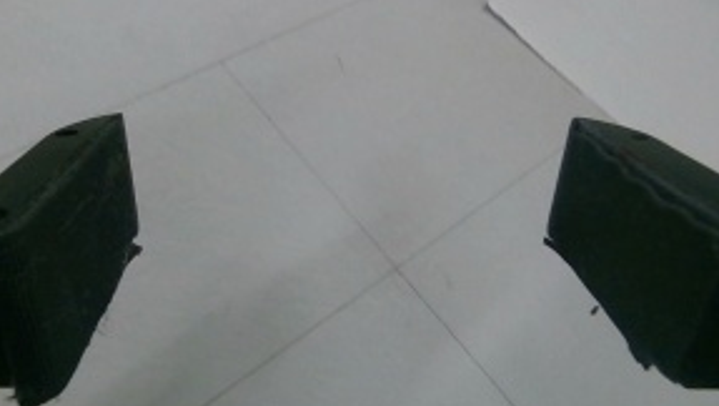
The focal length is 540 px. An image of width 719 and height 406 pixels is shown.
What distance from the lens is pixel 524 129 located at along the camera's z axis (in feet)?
0.619

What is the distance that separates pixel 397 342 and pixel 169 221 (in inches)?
2.70

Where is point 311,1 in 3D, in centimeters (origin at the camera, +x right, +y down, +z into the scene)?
(-1.8, -7.6, 20.2)

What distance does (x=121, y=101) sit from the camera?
161 mm

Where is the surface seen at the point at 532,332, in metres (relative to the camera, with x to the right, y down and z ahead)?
(0.046, 0.034, 0.150)

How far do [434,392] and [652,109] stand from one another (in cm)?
13.8

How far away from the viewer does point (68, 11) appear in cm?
17.6

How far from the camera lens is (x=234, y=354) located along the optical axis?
13.0 cm

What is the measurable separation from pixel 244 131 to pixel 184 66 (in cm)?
3.3

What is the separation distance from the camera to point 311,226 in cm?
15.3

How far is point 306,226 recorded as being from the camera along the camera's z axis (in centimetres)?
15.2

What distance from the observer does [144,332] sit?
0.128 m

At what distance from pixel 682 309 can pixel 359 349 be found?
0.256 feet

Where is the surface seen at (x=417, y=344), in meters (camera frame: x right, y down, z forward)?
(0.014, 0.036, 0.141)

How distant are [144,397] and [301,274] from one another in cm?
4.9

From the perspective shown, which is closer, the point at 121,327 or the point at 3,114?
the point at 121,327

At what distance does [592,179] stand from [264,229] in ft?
0.284

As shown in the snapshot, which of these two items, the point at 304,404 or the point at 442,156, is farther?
the point at 442,156

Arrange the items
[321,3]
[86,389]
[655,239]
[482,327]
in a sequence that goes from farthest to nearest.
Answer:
1. [321,3]
2. [482,327]
3. [86,389]
4. [655,239]

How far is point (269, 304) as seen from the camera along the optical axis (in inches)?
5.44

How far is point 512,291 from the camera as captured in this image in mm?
155

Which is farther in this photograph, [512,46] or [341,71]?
[512,46]

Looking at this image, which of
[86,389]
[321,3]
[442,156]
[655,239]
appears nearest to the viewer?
[655,239]
